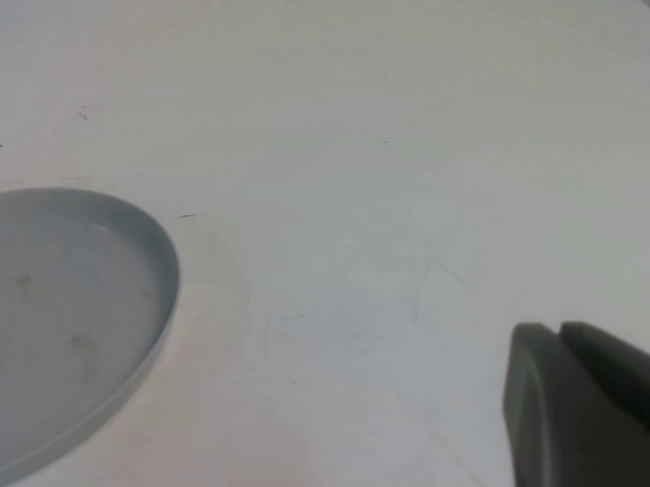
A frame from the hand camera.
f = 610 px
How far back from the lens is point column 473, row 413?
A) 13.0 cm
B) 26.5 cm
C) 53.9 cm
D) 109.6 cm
B
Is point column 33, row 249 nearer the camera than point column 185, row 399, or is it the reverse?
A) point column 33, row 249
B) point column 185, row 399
B
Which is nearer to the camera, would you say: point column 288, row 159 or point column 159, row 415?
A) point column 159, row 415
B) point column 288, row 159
A
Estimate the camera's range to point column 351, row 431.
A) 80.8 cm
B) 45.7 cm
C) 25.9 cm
C
